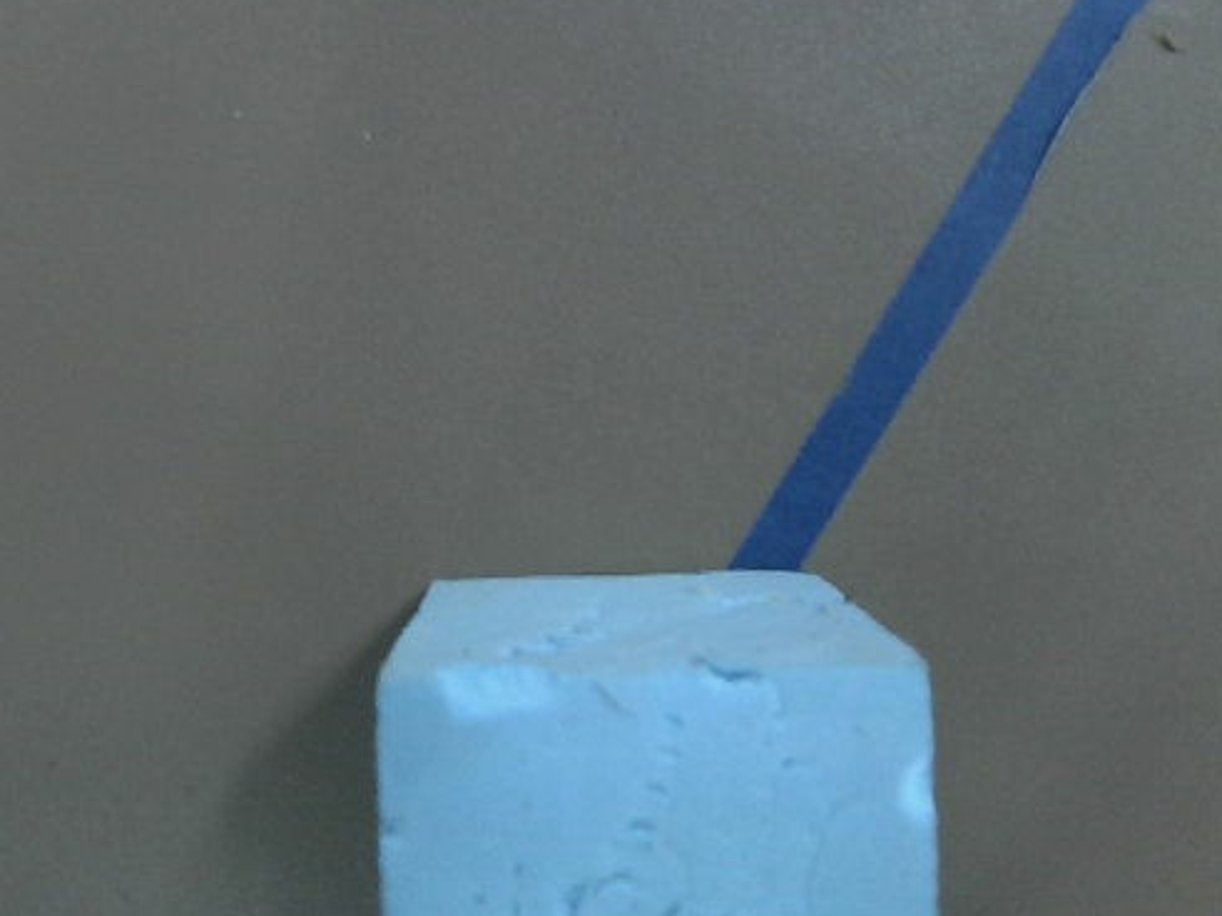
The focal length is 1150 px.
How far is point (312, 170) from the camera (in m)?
0.188
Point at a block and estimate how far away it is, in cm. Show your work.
Pixel: (703, 745)
Edges: (379, 746), (932, 746)
Apparent size = 932 - 379 = 553 px
True size: about 6.0 cm
Depth = focal length * true size / apparent size = 1150 * 6.0 / 553 = 12.5 cm
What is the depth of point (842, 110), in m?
0.187
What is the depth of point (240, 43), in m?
0.188
